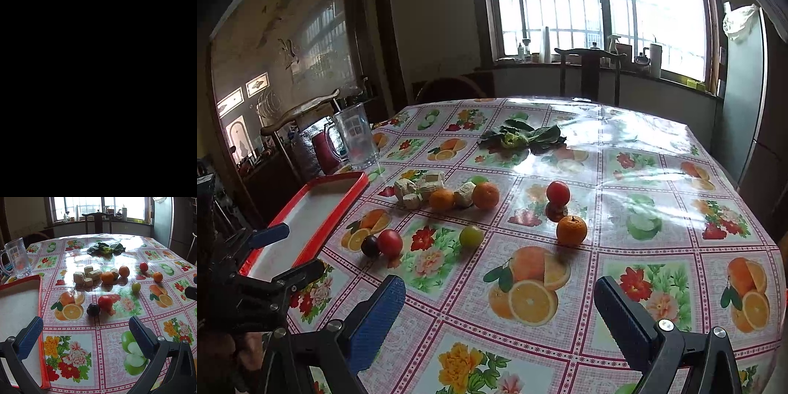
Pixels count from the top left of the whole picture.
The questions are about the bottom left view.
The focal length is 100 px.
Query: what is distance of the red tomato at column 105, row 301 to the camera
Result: ~20.2cm
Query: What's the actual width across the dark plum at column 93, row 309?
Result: ~2.6cm
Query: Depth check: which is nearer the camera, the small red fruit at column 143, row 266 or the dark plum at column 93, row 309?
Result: the dark plum
